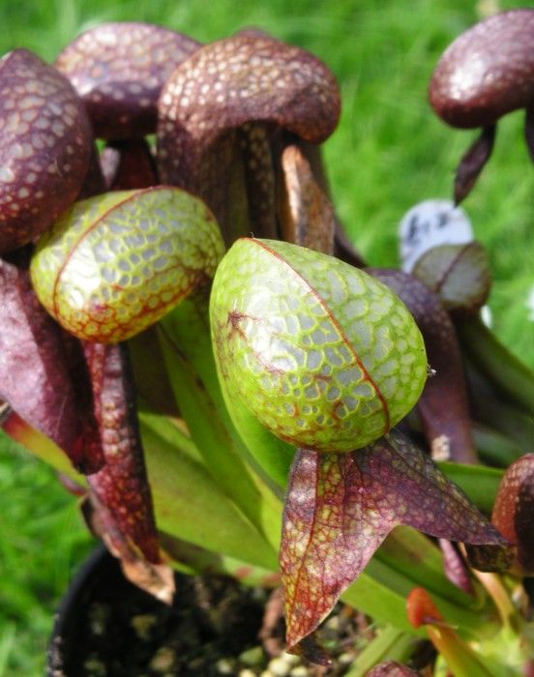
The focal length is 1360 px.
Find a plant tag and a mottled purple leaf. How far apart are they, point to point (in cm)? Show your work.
Plant tag: pixel (431, 229), depth ≈ 35.2 cm
Mottled purple leaf: pixel (361, 520), depth ≈ 24.3 cm
Offset across the image ≈ 6.6 cm
Depth offset = 35.2 − 24.3 = 10.9 cm
Total distance = √(offset across the image² + depth offset²) = √(6.6² + 10.9²) = 12.7 cm
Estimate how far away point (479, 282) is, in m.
0.327
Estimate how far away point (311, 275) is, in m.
0.227
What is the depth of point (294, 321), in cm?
22.5
